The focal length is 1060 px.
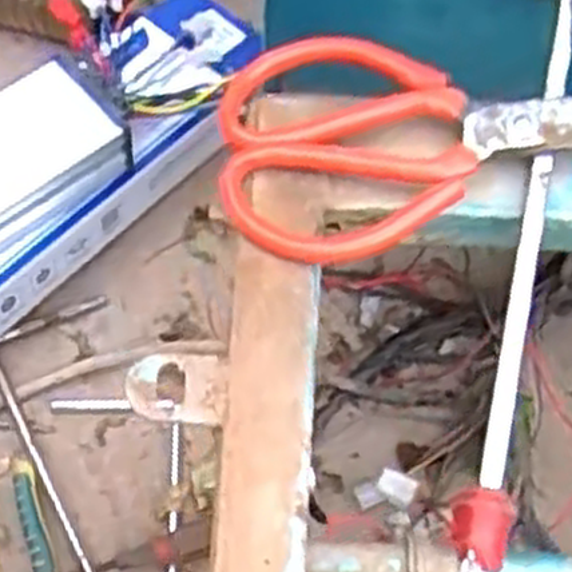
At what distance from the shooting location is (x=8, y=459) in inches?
29.83

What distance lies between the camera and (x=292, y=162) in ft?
1.492

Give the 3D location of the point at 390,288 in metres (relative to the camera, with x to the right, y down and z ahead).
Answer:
(0.078, 0.003, 0.811)

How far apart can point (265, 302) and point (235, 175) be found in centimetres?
5.6

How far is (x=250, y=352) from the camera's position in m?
0.421

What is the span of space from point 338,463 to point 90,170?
272 mm

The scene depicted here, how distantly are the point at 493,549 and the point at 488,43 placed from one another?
0.799 feet

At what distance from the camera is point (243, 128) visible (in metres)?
0.455

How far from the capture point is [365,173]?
0.456 meters

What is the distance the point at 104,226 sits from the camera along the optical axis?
80.3 centimetres

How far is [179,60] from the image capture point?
33.67 inches

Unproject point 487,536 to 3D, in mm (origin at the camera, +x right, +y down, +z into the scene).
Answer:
(79, 98, 410)

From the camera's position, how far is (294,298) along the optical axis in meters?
0.433

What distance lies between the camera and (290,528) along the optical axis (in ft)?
1.274

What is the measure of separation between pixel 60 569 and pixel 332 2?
1.374 ft

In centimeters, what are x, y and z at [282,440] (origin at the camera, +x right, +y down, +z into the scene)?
(-0.1, 5.9, 40.4)
